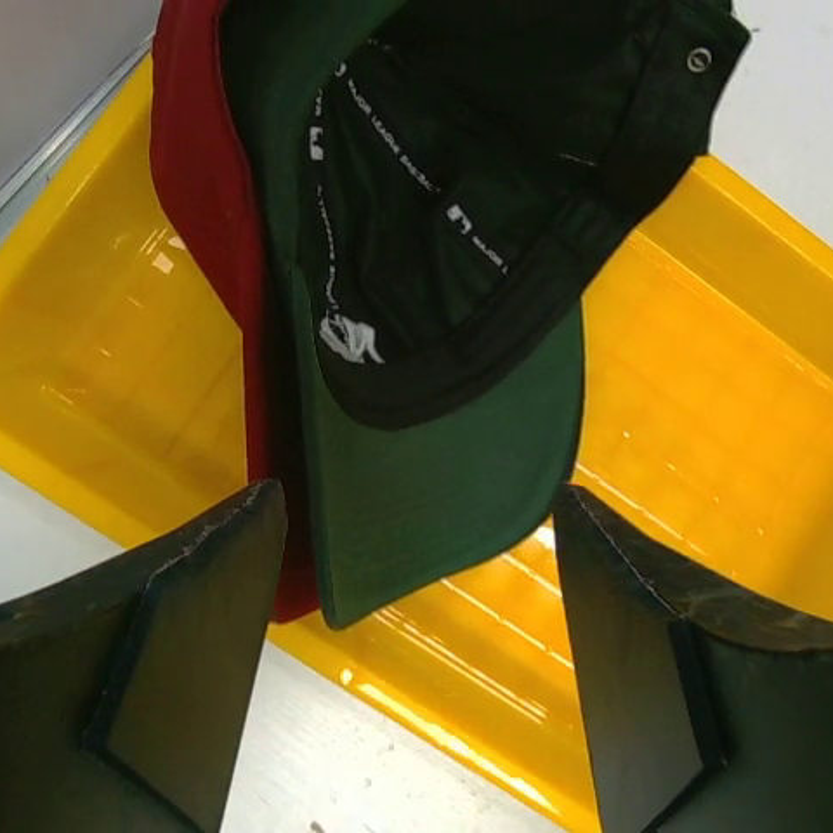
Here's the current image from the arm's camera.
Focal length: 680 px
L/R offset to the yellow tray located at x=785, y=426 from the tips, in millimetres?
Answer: right: 171mm
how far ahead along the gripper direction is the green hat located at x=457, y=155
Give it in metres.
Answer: 0.200m
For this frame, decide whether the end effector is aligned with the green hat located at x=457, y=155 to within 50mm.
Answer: yes
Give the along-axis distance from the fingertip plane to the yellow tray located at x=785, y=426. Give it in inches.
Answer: 5.0in
